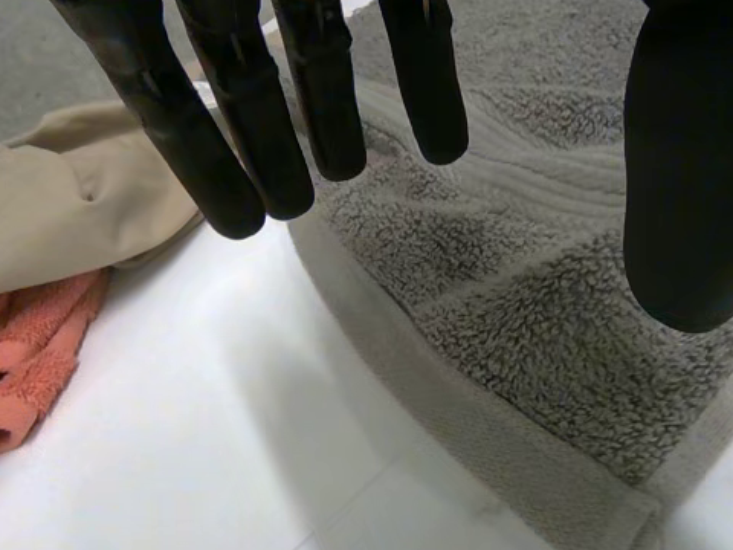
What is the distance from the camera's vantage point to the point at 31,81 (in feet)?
1.87

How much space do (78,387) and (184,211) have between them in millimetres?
104

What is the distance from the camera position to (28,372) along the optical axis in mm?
274

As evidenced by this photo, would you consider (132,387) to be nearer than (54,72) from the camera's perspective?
Yes

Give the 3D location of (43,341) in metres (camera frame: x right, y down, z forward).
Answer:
(-0.150, 0.031, 0.290)

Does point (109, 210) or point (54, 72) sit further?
point (54, 72)

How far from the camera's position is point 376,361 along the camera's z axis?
0.20 meters

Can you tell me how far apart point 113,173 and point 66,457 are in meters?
0.15

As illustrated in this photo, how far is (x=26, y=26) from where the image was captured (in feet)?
1.81

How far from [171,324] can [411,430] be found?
13.9cm

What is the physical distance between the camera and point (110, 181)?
31.6cm

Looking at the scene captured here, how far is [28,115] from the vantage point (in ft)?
1.91

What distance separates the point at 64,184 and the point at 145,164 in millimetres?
72

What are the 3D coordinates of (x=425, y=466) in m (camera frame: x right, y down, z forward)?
(0.016, 0.053, 0.164)

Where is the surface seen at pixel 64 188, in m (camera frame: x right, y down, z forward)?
(-0.137, -0.039, 0.285)

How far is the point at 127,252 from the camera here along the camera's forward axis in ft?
0.97

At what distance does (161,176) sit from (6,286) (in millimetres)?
103

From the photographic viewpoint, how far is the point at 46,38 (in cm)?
56.2

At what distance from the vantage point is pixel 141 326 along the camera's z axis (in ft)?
0.92

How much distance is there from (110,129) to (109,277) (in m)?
0.11
